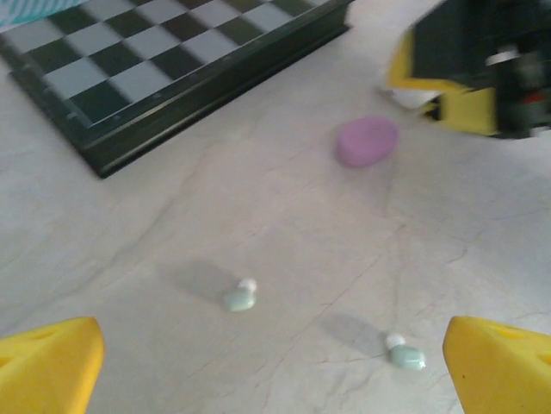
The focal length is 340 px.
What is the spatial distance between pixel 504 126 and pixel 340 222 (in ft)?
0.49

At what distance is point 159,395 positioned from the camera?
214mm

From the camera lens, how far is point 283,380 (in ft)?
0.73

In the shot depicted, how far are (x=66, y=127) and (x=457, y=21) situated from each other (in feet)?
0.95

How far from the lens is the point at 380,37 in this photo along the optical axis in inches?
16.81

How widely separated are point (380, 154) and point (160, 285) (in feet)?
0.71

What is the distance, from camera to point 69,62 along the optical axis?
12.08 inches

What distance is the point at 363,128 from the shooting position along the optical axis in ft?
1.01

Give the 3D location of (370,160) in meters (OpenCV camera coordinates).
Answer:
(0.091, -0.043, 0.307)

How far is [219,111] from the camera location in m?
0.34

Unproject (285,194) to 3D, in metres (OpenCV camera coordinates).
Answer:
(0.013, -0.012, 0.297)

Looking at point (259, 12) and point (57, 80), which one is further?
point (259, 12)

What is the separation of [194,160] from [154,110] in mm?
54

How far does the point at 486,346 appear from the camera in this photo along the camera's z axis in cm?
7.5

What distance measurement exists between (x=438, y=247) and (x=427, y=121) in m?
0.15

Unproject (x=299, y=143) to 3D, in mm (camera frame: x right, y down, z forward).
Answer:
(28, -62, 328)

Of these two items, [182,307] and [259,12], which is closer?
[182,307]

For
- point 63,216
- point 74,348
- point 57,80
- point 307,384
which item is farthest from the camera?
point 57,80

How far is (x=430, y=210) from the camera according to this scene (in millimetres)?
299

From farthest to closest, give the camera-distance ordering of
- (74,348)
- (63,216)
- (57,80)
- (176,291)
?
(57,80)
(63,216)
(176,291)
(74,348)

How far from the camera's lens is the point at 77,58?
31.0 cm

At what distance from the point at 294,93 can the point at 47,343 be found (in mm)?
336

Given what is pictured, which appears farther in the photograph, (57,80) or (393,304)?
(57,80)
